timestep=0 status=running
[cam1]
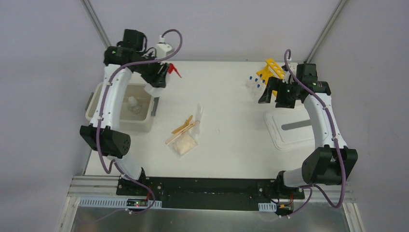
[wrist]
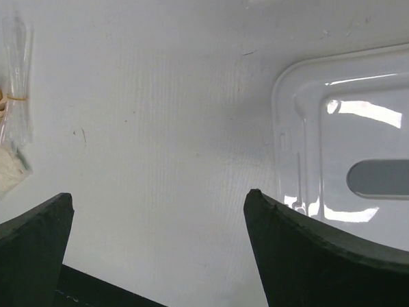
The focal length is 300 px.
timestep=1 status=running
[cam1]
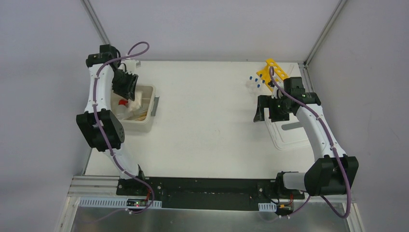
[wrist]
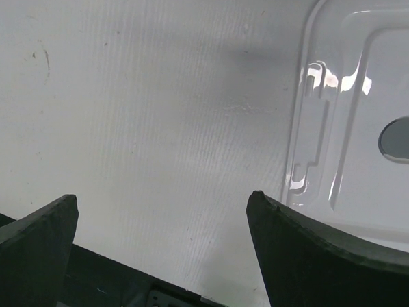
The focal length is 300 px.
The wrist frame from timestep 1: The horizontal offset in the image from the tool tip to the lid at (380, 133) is 16.8 centimeters to the right.
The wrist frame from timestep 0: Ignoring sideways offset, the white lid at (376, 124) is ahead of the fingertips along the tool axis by 10.0 centimeters.
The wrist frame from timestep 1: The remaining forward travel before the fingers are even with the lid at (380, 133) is 7.5 centimeters.
